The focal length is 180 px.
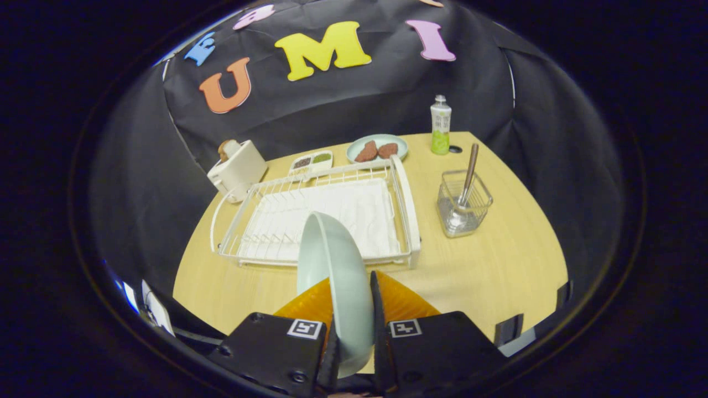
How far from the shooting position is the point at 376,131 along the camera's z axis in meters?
0.74

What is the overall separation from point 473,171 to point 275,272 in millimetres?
443

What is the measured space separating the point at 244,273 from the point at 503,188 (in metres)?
0.69

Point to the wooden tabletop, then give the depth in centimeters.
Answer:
(493, 259), 23.6 centimeters

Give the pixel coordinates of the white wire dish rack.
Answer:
[283, 218]

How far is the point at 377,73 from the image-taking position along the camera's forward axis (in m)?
0.52

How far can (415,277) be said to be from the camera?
25.5cm

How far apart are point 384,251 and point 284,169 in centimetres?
52.6

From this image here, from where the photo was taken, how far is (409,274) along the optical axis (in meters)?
0.26

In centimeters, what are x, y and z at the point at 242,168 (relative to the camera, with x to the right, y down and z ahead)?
(-38.6, -13.2, 48.8)

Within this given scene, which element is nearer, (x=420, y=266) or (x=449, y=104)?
(x=420, y=266)

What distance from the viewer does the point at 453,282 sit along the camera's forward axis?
0.23m

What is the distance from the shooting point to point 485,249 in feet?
0.84

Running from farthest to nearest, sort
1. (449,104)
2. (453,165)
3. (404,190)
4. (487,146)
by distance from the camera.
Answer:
(487,146)
(449,104)
(453,165)
(404,190)

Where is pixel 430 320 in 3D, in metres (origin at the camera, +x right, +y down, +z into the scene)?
(0.035, 0.066, 0.062)

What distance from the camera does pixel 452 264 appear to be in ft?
0.84

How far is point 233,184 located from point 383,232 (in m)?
0.48

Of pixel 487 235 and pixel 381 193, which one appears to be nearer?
pixel 487 235

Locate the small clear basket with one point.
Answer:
(464, 208)

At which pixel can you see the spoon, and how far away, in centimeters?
(469, 174), 27.5 centimeters

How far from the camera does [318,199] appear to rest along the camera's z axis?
0.44 m

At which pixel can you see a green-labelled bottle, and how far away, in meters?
[441,124], 0.421 meters

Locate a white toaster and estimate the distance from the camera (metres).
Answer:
(237,168), 0.460 metres
